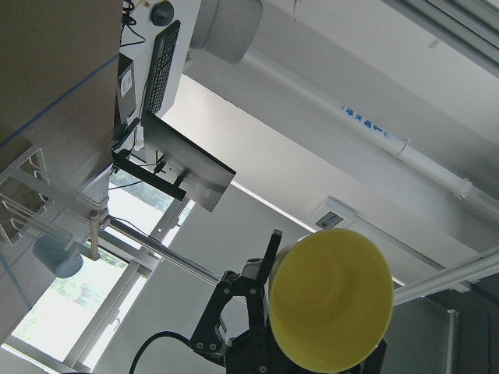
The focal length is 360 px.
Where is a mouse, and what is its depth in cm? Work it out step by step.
Pixel: (161, 12)
Endpoints: (150, 13), (173, 13)
Size in pixels = 173 - 150 = 23 px
True size ≈ 7.1 cm
Distance = focal length · true size / size in pixels = 360 · 7.1 / 23 = 111.1 cm
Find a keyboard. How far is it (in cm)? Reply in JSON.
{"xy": [165, 40], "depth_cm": 120.1}
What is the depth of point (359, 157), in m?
2.536
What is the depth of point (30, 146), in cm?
65.3
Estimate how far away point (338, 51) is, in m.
2.575
